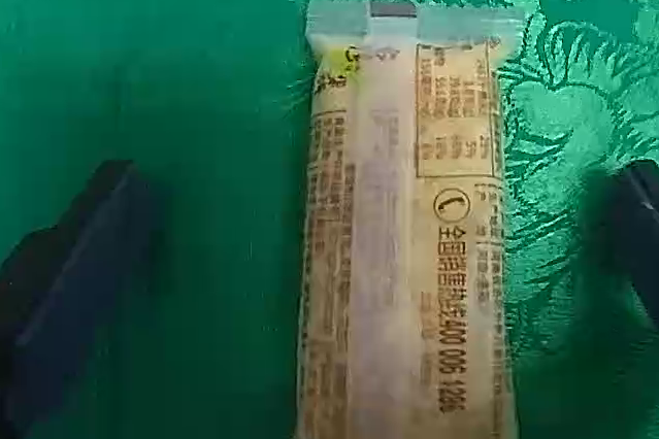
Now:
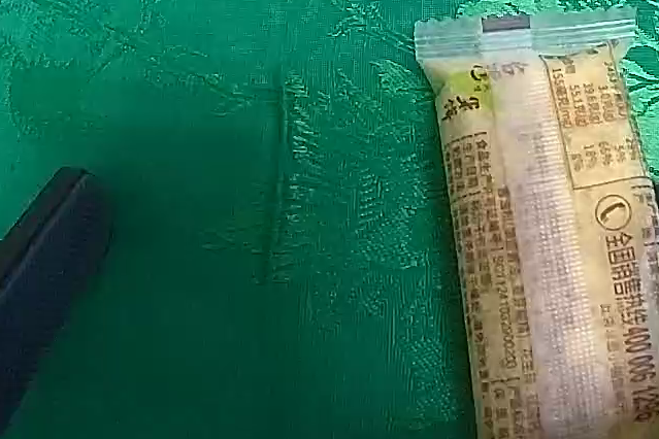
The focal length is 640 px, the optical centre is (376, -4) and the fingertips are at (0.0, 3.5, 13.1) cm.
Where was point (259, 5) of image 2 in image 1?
[106, 4]
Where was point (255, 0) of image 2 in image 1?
out of view
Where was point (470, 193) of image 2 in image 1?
[322, 165]
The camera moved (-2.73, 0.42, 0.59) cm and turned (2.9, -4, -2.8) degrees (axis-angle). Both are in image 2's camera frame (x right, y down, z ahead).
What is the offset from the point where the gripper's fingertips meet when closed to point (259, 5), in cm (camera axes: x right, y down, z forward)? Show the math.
In image 1: (106, 4)
Lens distortion: too large to triangulate
Depth by eye ≈ 13.7 cm
Right of the camera = (x - centre x) × depth / focal length = (259 - 376) × 13.7 / 640 = -2.5 cm
Down from the camera = (y - centre y) × depth / focal length = (5 - (-4)) × 13.7 / 640 = 0.2 cm
Offset = (right, down, depth) - fingertips = (-2.5, 0.2, 13.7) - (0.0, 3.5, 13.1) = (-2.5, -3.3, 0.6) cm
Would the fingertips close on that exact spot? no
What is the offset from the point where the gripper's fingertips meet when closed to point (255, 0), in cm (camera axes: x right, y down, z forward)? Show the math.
In image 1: out of view, so can't triangulate
Depth by eye ≈ 13.8 cm
Right of the camera = (x - centre x) × depth / focal length = (255 - 376) × 13.8 / 640 = -2.6 cm
Down from the camera = (y - centre y) × depth / focal length = (0 - (-4)) × 13.8 / 640 = 0.1 cm
Offset = (right, down, depth) - fingertips = (-2.6, 0.1, 13.8) - (0.0, 3.5, 13.1) = (-2.6, -3.4, 0.7) cm
Would the fingertips close on that exact spot? no
